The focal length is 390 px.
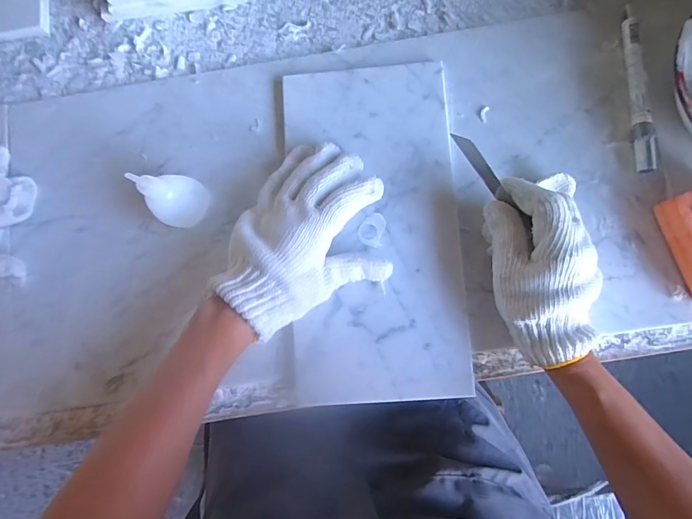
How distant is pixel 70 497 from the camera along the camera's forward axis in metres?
0.260

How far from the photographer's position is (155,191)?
1.045ft

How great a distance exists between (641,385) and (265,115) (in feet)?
4.032

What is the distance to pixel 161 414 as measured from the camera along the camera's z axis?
11.07 inches

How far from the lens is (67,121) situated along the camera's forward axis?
412mm

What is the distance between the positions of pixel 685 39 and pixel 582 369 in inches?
10.97

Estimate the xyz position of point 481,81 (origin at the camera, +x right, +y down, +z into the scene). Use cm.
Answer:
(13.0, -16.9, 36.7)

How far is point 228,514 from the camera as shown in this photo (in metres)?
0.424

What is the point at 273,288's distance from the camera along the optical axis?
29.9 cm

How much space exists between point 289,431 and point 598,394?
0.307 m

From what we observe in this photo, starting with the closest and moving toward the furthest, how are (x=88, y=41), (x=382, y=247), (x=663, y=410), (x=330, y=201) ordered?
(x=330, y=201), (x=382, y=247), (x=88, y=41), (x=663, y=410)

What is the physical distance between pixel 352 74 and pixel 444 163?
0.125 metres

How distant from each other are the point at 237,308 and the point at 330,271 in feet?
0.248

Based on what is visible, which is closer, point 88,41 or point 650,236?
point 650,236

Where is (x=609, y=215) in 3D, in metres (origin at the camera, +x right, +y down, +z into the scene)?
(0.236, -0.039, 0.339)

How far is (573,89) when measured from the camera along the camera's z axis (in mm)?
359

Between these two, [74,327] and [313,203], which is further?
[74,327]

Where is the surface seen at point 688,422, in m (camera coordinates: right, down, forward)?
(0.935, 0.444, 1.019)

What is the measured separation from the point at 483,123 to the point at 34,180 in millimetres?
437

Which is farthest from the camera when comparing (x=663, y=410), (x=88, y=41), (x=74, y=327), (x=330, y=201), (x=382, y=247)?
(x=663, y=410)

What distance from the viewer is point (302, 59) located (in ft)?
1.309

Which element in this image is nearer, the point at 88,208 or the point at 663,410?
the point at 88,208

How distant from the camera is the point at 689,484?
0.236 m
